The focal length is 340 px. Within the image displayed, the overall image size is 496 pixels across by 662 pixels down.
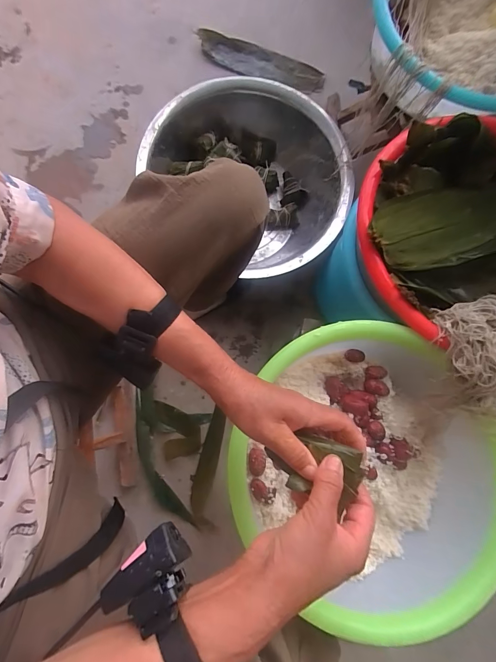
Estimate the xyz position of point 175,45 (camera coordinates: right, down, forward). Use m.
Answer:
(-0.221, -0.836, 0.921)

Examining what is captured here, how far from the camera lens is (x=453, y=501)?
21.89 inches

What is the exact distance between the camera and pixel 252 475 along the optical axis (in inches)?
18.24

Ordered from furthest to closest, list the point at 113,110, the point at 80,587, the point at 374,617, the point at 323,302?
the point at 113,110 > the point at 323,302 > the point at 374,617 > the point at 80,587

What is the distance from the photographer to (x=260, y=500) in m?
0.457

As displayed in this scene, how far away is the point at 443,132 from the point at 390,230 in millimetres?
191

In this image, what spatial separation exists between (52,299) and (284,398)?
267 millimetres

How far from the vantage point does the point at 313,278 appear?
762mm

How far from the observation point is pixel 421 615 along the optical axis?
455mm

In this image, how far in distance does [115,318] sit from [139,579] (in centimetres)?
20.7

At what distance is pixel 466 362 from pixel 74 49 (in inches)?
47.20

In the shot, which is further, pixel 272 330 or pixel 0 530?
pixel 272 330

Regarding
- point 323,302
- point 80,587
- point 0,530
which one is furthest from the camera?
point 323,302

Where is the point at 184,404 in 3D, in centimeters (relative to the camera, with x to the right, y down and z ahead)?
(-16.4, 17.3, 80.4)

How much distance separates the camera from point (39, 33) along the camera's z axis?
861 millimetres

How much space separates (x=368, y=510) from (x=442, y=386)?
0.259m

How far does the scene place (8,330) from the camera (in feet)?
1.048

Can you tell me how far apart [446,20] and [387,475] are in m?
0.868

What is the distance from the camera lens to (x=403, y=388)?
0.618 m

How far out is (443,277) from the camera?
0.558 metres

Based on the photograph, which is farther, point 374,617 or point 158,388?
point 158,388

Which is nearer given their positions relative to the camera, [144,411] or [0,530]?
[0,530]

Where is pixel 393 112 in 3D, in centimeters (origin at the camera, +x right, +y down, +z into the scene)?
(25.5, -40.6, 64.9)
